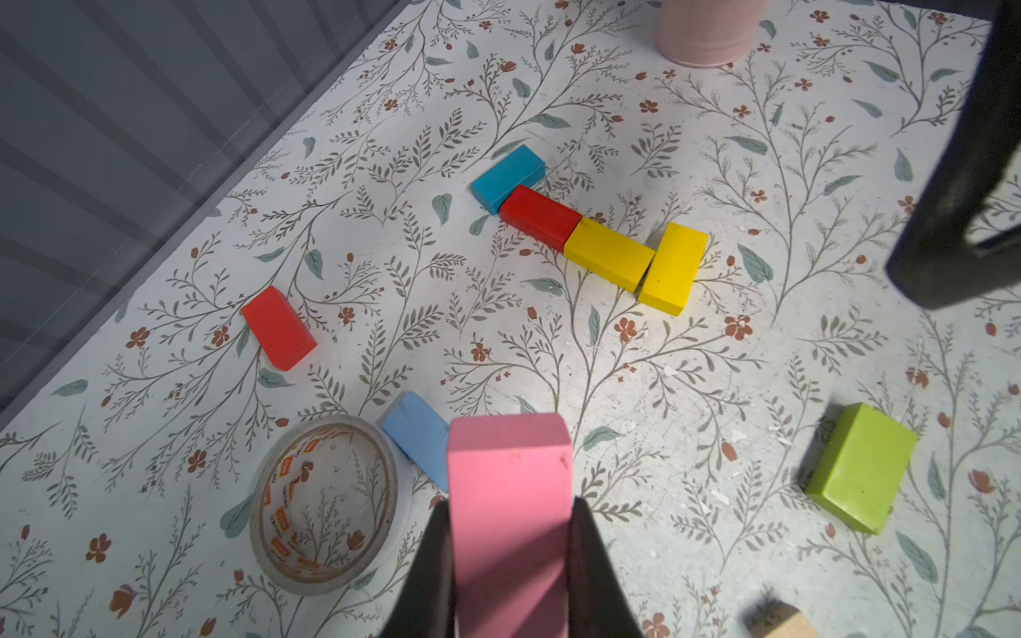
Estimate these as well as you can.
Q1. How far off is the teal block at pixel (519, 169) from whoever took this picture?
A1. Maybe 0.303 meters.

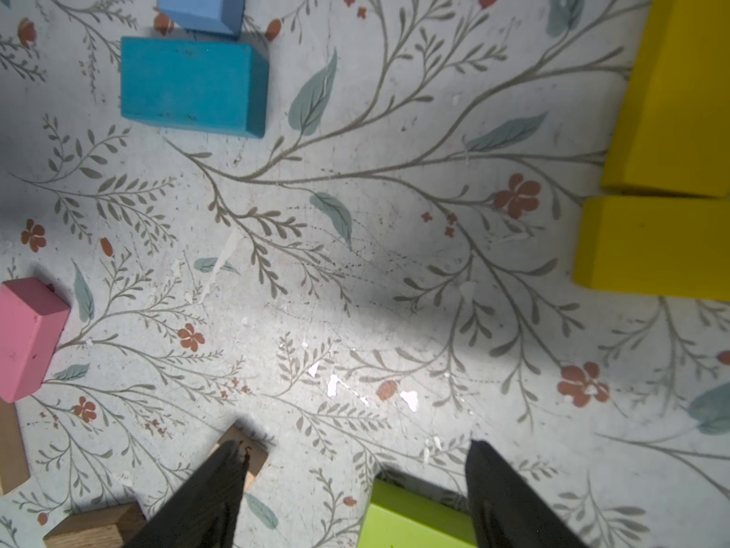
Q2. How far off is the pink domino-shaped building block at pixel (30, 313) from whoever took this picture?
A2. Maybe 0.162 meters.

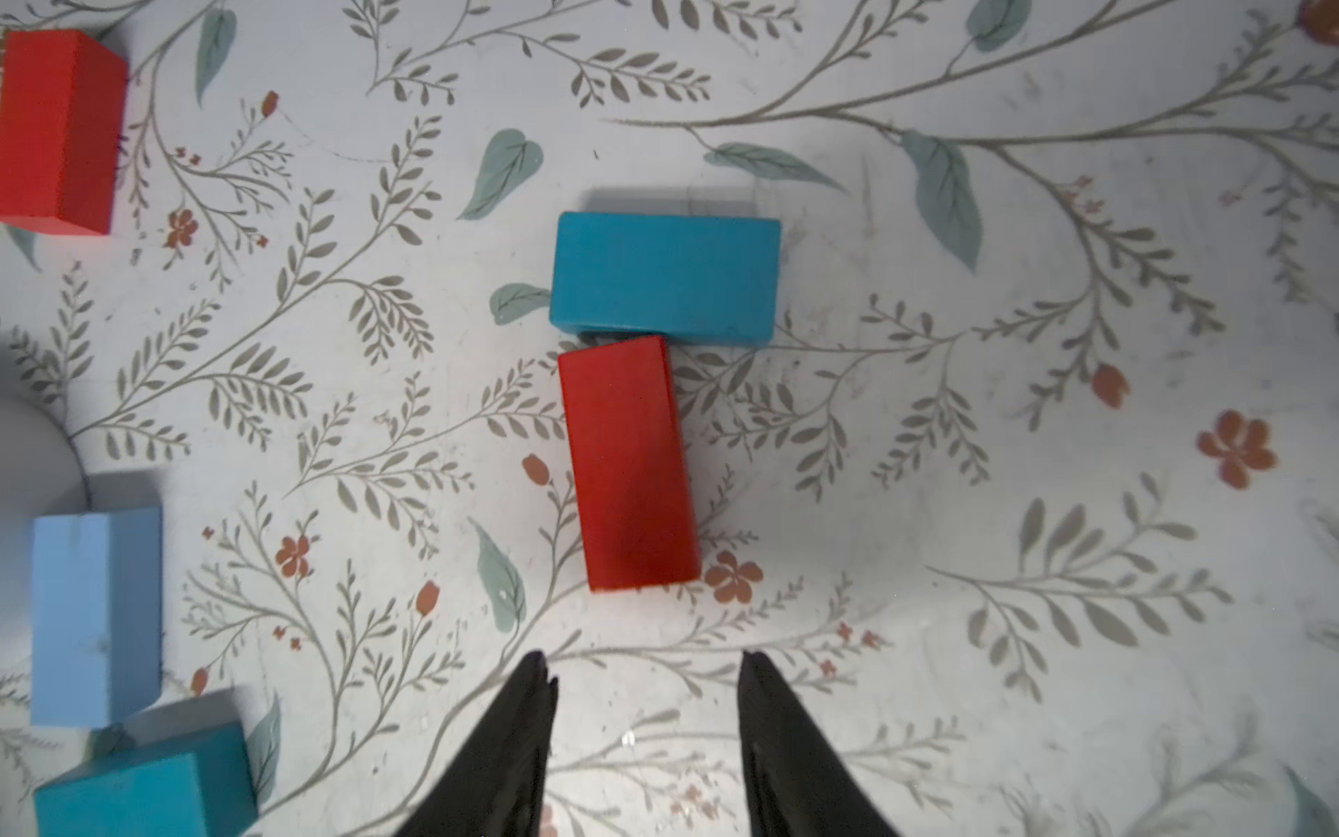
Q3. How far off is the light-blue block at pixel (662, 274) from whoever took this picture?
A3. Maybe 0.124 meters.

